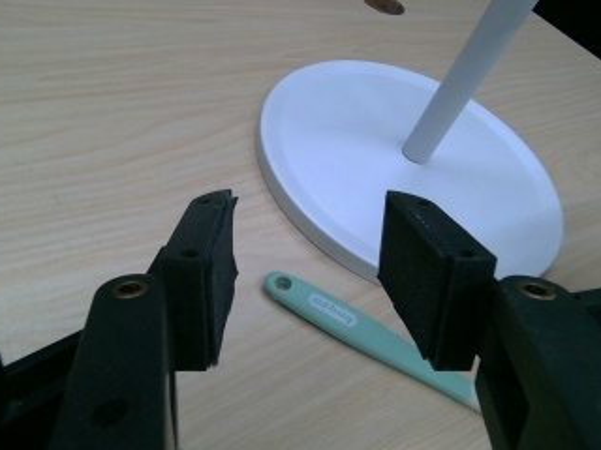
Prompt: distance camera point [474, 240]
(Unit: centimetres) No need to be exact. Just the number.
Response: 9

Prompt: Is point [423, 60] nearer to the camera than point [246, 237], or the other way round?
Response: point [246, 237]

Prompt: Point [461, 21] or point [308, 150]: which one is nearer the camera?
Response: point [308, 150]

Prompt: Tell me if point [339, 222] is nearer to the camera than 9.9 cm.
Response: no

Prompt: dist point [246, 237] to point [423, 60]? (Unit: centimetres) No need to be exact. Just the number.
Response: 28

